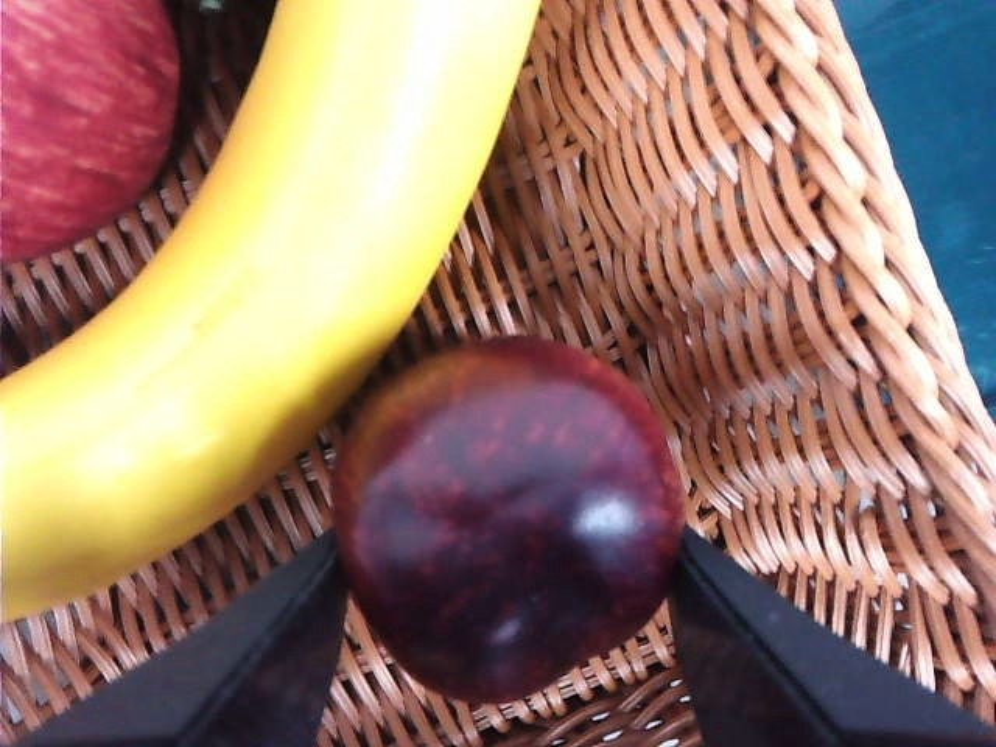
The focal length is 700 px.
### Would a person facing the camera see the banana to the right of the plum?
yes

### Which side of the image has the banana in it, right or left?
left

